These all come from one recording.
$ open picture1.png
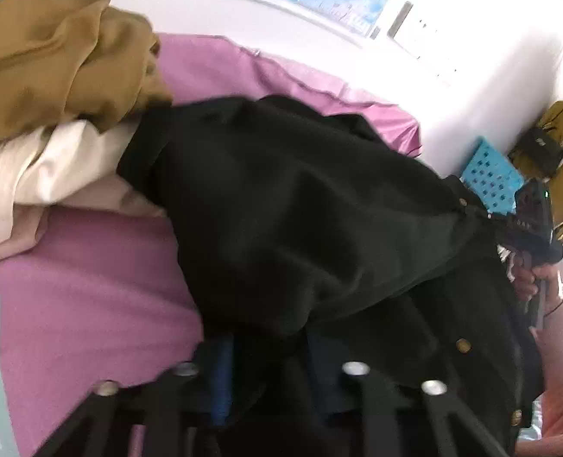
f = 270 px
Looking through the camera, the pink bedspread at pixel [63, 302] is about 9.6 cm away.
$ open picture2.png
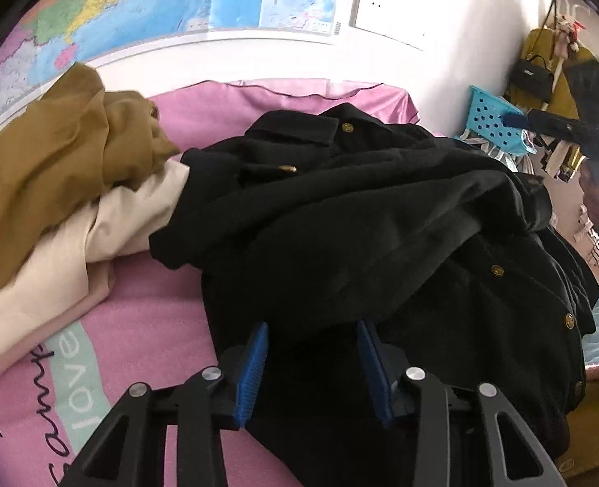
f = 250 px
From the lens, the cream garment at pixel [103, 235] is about 11.8 cm away.
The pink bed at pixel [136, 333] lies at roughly 13.0 cm from the camera.
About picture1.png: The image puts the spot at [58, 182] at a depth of 9.0 cm.
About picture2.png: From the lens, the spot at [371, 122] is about 29.6 cm away.
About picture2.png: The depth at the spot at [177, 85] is 28.1 cm.
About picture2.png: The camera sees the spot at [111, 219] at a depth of 12.1 cm.
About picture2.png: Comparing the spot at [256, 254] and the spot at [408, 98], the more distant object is the spot at [408, 98].
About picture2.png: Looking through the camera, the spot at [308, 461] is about 9.1 cm away.
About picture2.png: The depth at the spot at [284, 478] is 8.8 cm.
